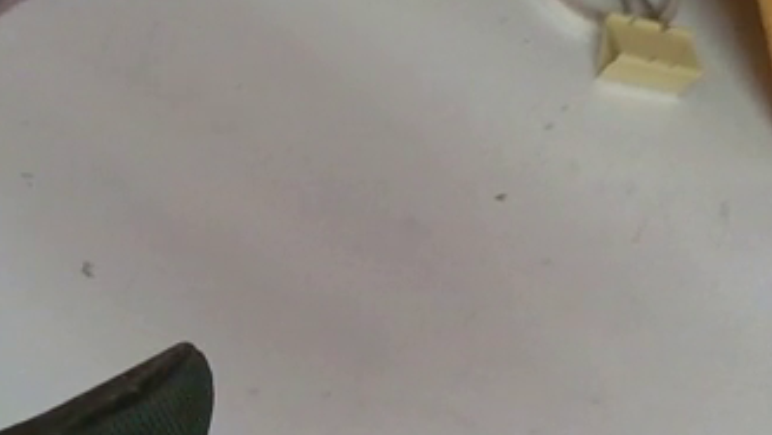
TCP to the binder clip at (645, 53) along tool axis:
0.299 metres.
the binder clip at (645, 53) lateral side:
Right.
